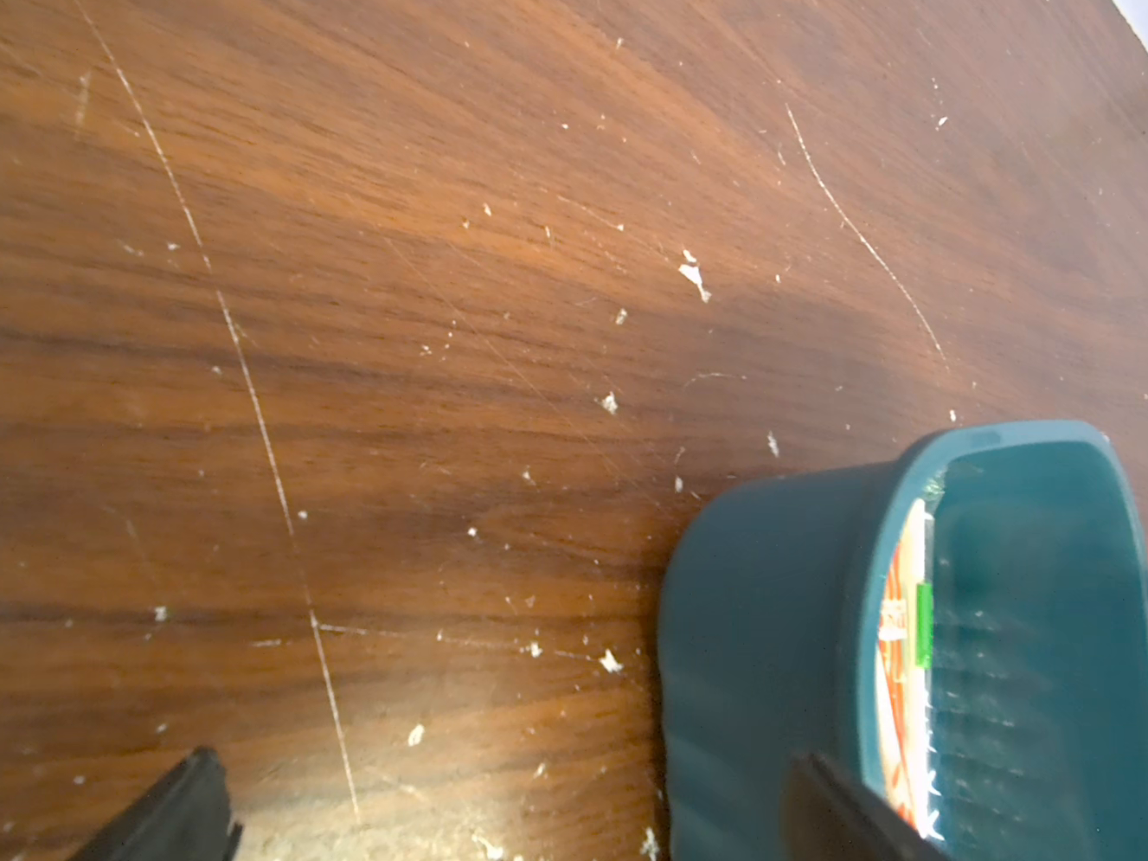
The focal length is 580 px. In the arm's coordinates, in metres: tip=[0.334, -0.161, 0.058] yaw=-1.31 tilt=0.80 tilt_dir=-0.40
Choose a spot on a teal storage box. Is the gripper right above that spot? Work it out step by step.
Teal storage box: pixel (1052, 803)
Going straight down, the gripper lands at: (405, 691)
Gap right in the image ≈ 0.224 m
Gap up in the image ≈ -0.058 m
Image right, in the arm's axes = (cos(yaw), sin(yaw)) = (cos(-1.31), sin(-1.31)) = (0.258, -0.966)
Image up, in the arm's axes = (-sin(yaw), cos(yaw)) = (0.966, 0.258)
Move = gap right × image right + gap up × image up = 0.224 × (0.258, -0.966) + (-0.058) × (0.966, 0.258) = (0.002, -0.231) m
Target = tip + move = (0.334, -0.161) + (0.002, -0.231) = (0.336, -0.392) m
Length of the move = √(0.002² + (-0.231)²) = 0.231 m
Lined up (within 0.02 m)? 0.231 ≥ 0.02, so no
